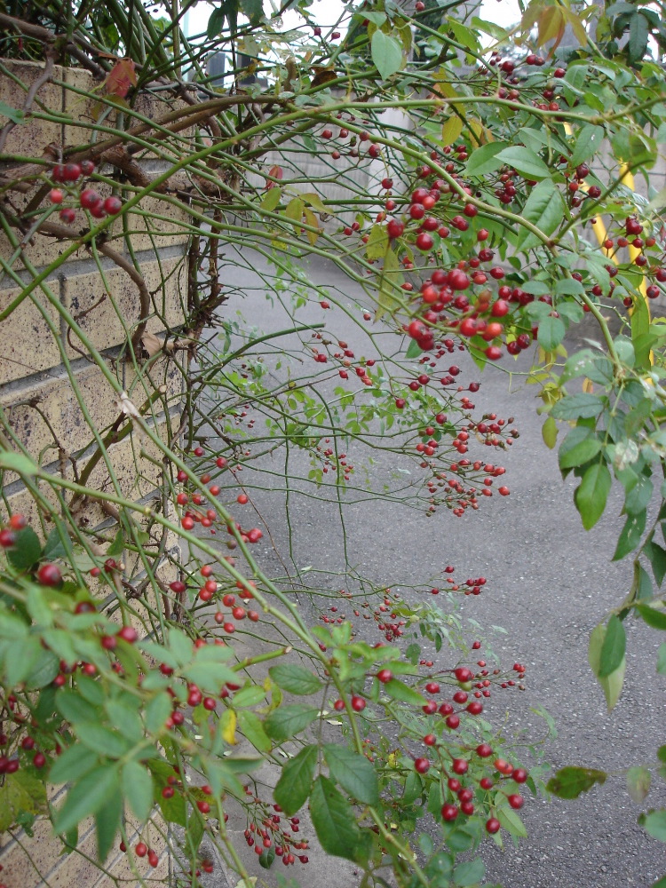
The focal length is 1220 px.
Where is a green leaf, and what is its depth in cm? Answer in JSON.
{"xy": [595, 663], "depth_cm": 69.2}
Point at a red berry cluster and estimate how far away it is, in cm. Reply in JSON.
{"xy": [83, 195], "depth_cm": 70.9}
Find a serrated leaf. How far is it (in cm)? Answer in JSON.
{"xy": [333, 820], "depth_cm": 63.1}
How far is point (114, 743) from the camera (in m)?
0.536
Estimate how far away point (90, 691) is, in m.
0.565
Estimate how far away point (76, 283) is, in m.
0.968
